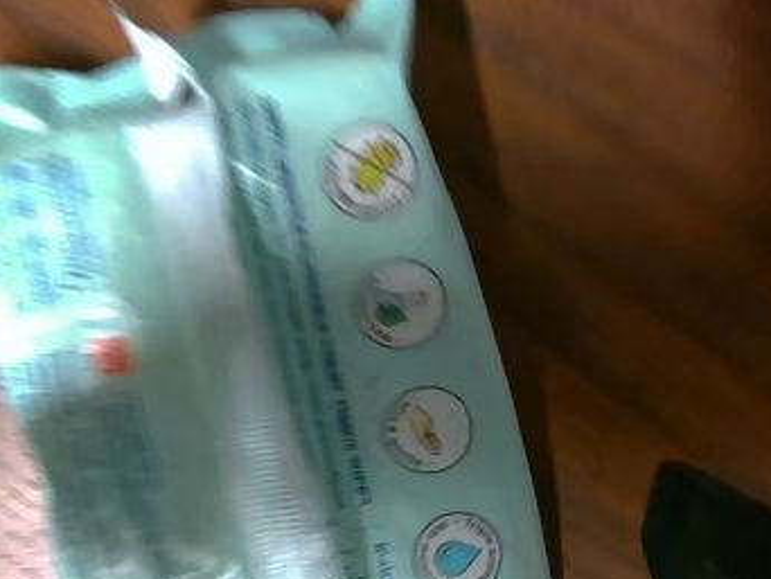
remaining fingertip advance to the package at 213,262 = 0.8 in
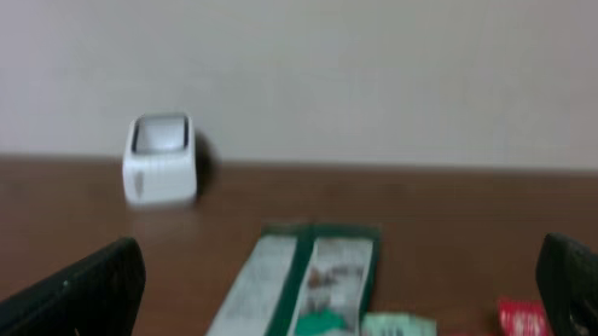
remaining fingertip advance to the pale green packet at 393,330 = 5.5 in
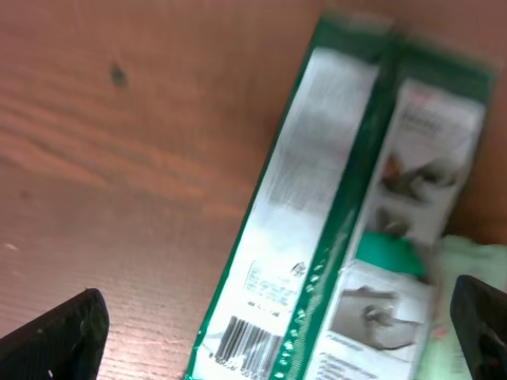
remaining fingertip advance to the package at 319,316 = 3.6 in
